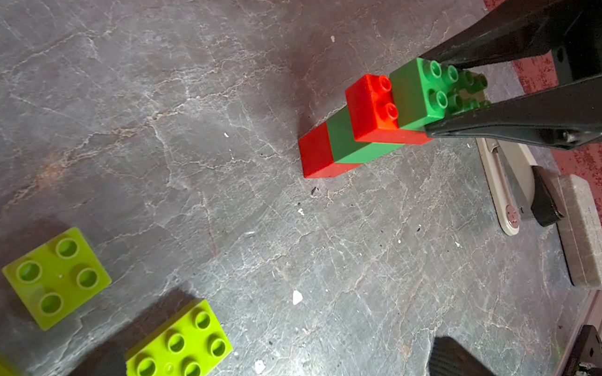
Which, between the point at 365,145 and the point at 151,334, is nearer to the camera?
the point at 151,334

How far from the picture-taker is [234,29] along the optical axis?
25.5cm

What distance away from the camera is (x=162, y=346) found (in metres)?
0.156

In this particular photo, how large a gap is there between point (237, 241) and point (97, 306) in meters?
0.086

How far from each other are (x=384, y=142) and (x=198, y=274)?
0.139 metres

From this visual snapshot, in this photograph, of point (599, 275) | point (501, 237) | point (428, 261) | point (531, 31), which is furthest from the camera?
point (599, 275)

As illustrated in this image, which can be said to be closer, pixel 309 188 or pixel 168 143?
pixel 168 143

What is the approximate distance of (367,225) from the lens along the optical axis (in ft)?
0.948

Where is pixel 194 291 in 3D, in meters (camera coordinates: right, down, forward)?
(-0.066, 0.059, 0.190)

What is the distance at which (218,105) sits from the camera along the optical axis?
229mm

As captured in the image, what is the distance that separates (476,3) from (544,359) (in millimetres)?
531

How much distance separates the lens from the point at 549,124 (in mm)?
154

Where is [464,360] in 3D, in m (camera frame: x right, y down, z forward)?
(0.042, 0.042, 0.087)

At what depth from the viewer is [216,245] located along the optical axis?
0.204 meters

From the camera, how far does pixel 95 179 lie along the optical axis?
6.75 inches

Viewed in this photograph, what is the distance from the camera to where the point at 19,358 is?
0.138 metres

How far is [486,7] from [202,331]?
708 millimetres

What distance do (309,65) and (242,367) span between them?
9.41 inches

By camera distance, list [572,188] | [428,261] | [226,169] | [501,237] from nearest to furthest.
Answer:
[226,169] → [428,261] → [501,237] → [572,188]

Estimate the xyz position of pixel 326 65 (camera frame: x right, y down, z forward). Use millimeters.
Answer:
(24, -114, 310)

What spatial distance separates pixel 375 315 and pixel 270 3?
275mm

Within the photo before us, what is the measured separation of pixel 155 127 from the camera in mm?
198

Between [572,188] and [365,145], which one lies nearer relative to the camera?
[365,145]
